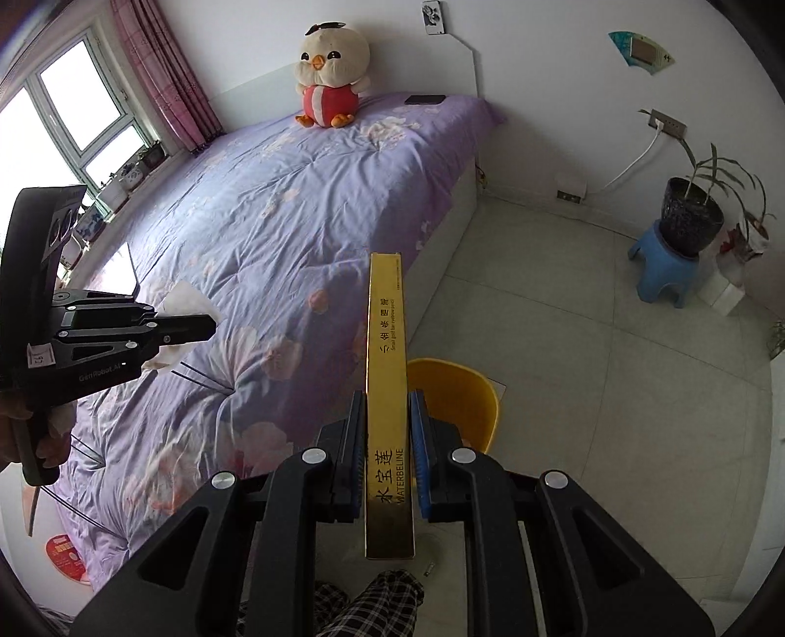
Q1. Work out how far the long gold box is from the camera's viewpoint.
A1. 128 mm.

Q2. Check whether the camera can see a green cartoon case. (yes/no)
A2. No.

